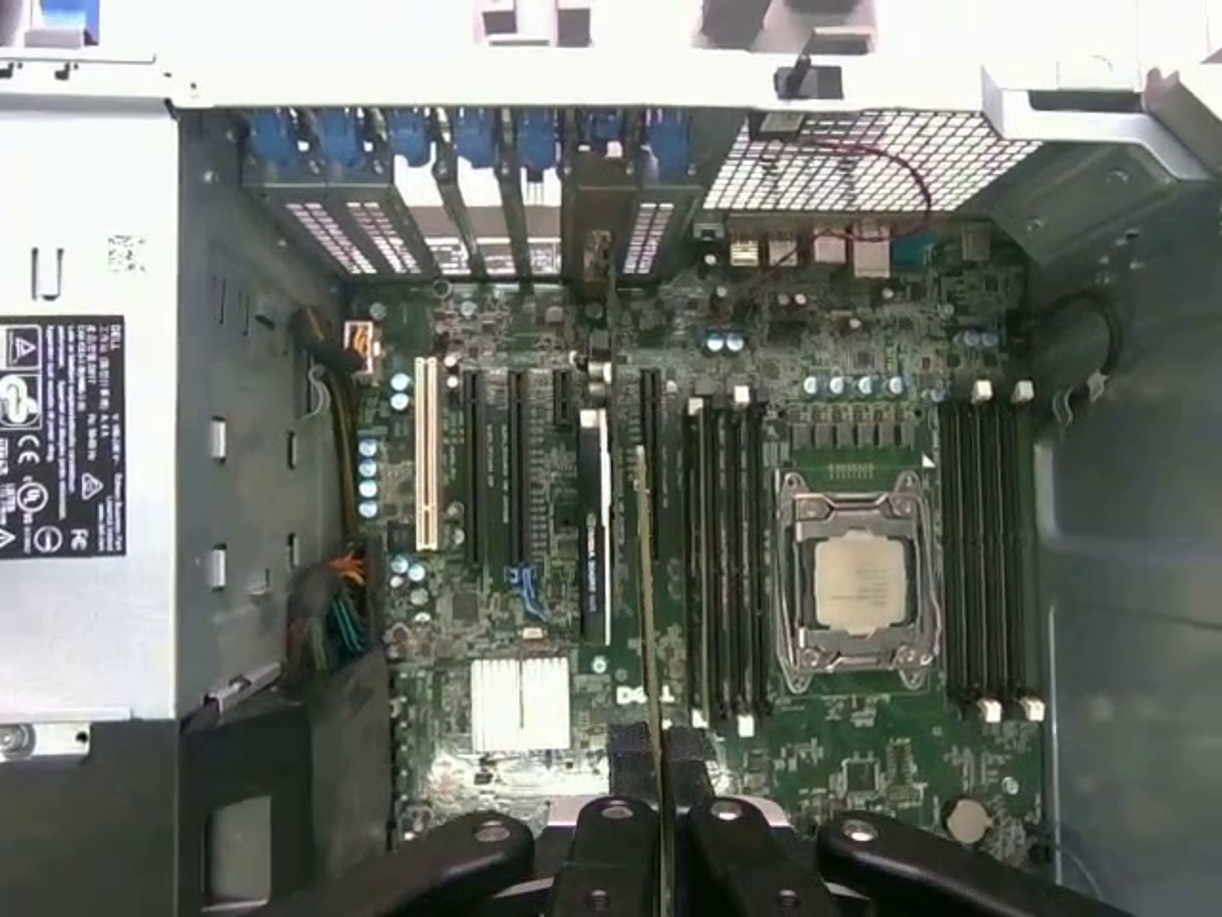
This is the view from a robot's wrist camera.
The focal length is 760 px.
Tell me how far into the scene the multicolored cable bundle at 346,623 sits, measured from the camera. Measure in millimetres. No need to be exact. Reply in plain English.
Estimated at 309 millimeters.
